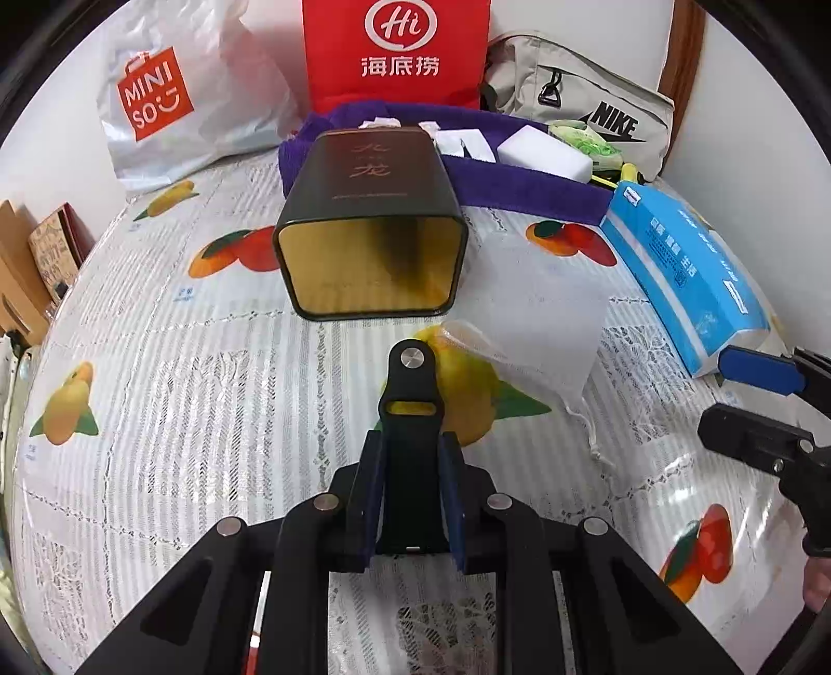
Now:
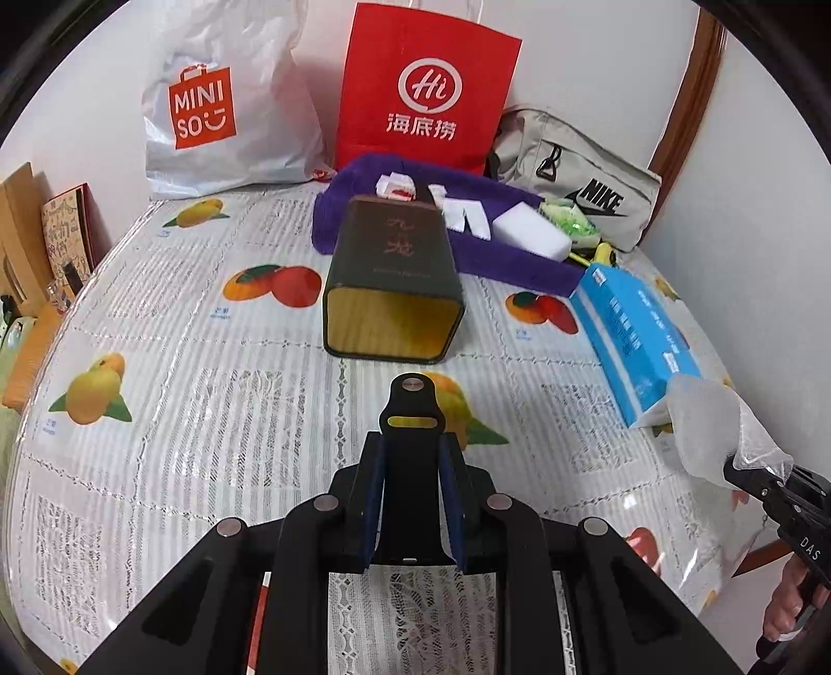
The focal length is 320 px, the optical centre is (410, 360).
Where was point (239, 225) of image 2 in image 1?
[209, 199]
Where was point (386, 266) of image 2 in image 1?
[352, 191]
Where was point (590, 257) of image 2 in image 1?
[615, 179]
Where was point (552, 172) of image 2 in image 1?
[555, 97]
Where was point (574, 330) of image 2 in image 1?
[612, 262]
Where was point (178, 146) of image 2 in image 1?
[138, 137]
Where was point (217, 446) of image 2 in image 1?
[178, 453]
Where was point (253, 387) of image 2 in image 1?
[215, 374]
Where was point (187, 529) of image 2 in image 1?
[155, 554]
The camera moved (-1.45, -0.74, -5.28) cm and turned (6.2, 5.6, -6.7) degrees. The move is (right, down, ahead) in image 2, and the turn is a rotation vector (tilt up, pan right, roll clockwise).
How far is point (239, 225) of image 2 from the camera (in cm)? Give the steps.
Same point in image 1: (209, 199)
Lens distortion: too large to triangulate
Depth: about 28.1 cm
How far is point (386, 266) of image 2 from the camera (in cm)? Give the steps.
Same point in image 1: (352, 191)
Lens distortion: too large to triangulate
Depth: about 17.7 cm
